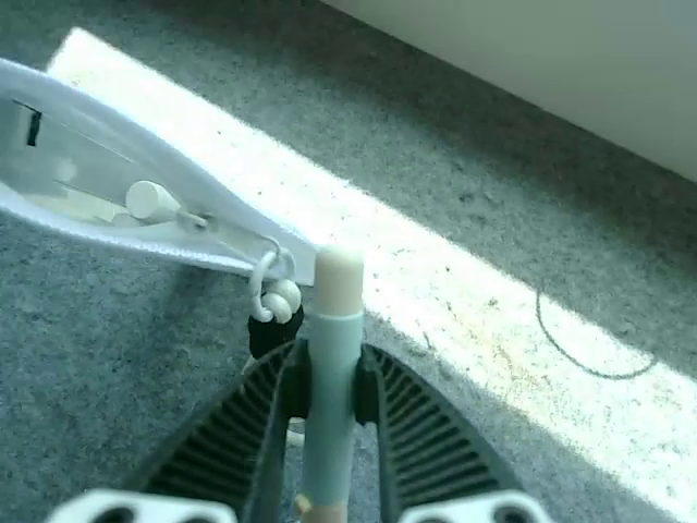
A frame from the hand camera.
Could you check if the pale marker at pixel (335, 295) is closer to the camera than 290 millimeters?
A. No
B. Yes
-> B. Yes
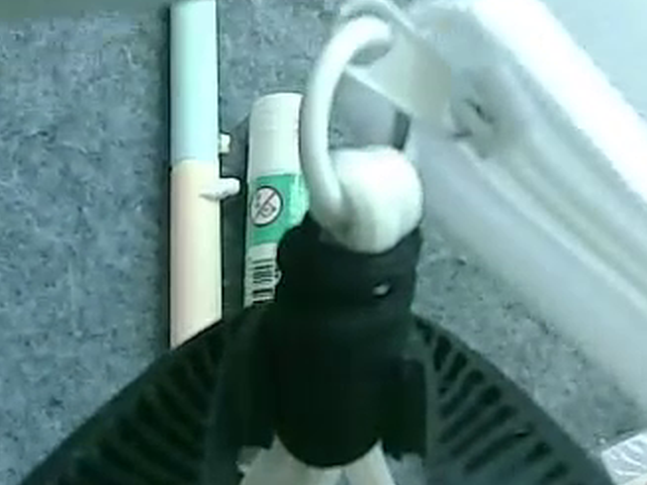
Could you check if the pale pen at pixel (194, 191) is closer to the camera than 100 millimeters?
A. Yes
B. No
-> B. No
